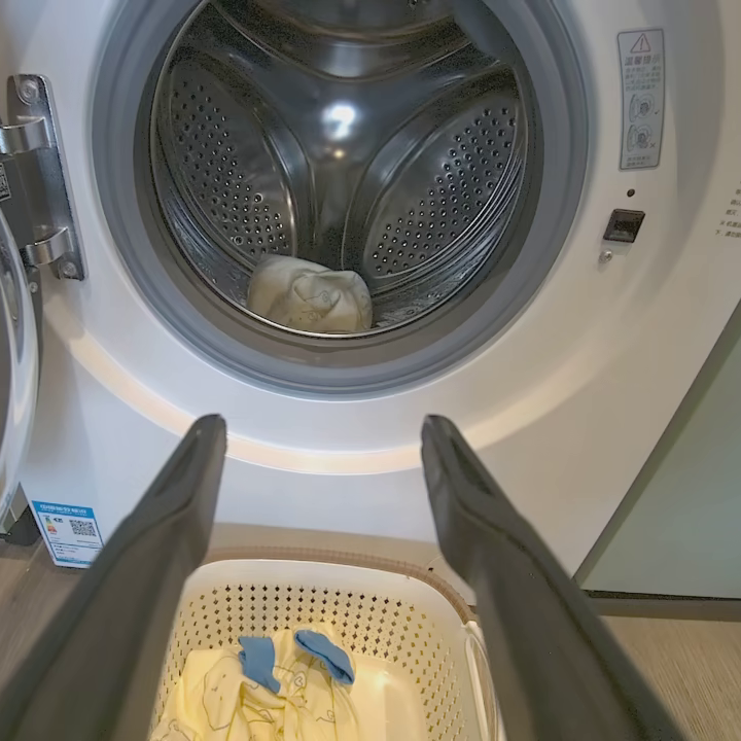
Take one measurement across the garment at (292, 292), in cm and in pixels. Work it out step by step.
Real span ≈ 14.3 cm
Edge pixels: (249, 282), (373, 312)
Span in the image = √((373 - 249)² + (312 - 282)²) = 128 px
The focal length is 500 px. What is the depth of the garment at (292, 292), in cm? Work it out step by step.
Depth = focal length · real span / span in the image = 500 · 14.3 / 128 = 55.9 cm
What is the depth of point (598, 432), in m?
0.415
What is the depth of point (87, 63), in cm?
29.9
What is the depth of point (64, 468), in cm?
49.2
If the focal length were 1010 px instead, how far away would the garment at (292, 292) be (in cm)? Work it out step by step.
Depth = focal length · real span / span in the image = 1010 · 14.3 / 128 = 112.8 cm
